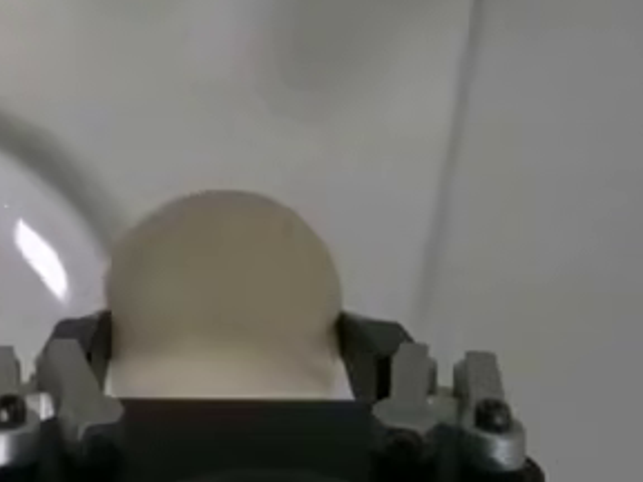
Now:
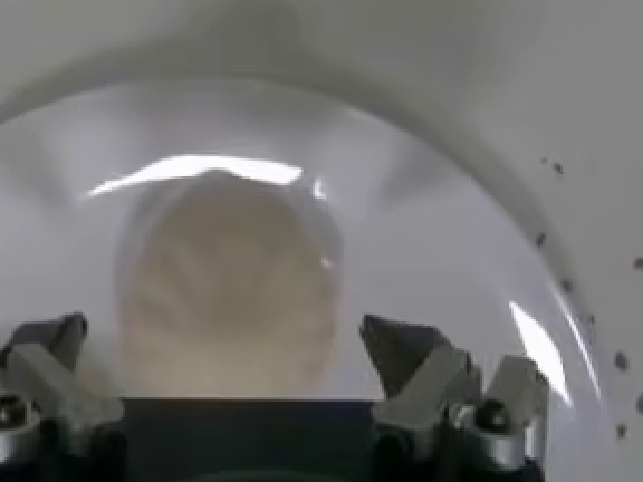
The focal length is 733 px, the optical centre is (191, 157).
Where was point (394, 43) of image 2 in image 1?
[35, 191]
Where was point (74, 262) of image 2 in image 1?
out of view
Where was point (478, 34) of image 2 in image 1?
[91, 202]
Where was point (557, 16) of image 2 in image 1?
[143, 206]
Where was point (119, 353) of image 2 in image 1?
out of view
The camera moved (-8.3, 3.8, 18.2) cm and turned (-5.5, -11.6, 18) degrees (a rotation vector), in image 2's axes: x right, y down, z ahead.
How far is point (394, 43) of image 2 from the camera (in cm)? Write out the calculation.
Match in image 1: (35, 191)
Lens distortion: small
Without the rotation = (35, 191) rotated by (5.5, 11.6, -18) degrees = (190, 144)
Shift in x = 190 − 394 = -204 px
Pixels from centre = 190 − 191 = -1 px
Depth = (focal length × move right − pixels from centre × move ahead) ÷ shift = (733 × (-8.3) − (-1) × 18.2) ÷ (-204) = (-6083.9 − (-18.2)) ÷ (-204) = -6065.7 ÷ (-204) = 29.7 cm
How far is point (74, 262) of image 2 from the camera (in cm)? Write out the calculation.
Match in image 1: out of view, so can't triangulate
Estimated depth ≈ 27.0 cm
